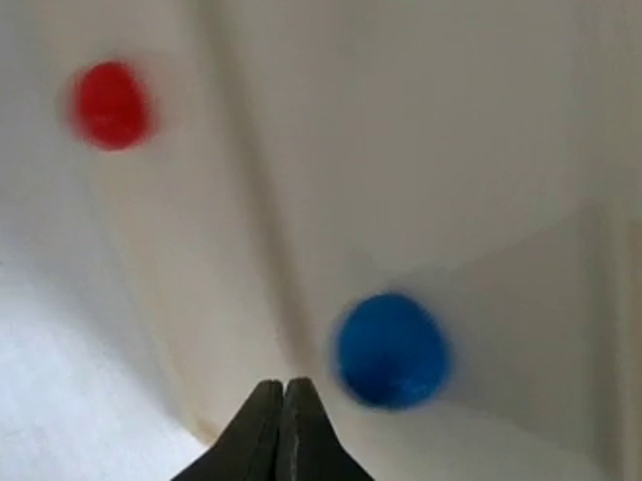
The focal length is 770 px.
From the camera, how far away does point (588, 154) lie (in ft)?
0.286

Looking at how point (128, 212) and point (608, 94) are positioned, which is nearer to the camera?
point (608, 94)

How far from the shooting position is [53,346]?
0.212 m

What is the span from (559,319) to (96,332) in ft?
0.504

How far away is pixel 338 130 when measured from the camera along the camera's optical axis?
120mm

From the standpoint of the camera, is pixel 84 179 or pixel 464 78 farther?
pixel 84 179

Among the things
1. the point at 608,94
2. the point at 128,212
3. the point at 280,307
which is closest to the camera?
the point at 608,94

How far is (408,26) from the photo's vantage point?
100 millimetres

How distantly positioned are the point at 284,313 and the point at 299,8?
0.065 m

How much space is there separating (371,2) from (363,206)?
0.032m

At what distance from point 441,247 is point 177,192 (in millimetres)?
79

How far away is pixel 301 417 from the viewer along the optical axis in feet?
0.388

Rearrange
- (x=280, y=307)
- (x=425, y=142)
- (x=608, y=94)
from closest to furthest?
(x=608, y=94) → (x=425, y=142) → (x=280, y=307)

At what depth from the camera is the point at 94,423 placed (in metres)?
0.225

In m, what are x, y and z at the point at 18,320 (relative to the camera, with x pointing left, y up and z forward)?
(0.082, -0.022, 0.204)

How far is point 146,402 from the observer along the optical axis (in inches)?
9.20

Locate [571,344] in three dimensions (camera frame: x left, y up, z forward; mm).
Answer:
(-33, -14, 101)

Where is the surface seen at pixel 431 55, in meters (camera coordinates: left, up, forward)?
(-0.014, 0.023, 0.099)

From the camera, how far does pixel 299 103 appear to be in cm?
12.4

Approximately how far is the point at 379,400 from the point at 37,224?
120mm

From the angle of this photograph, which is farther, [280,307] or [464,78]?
[280,307]

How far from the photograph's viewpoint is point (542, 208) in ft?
0.312

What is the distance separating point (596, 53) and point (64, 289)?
0.546 feet
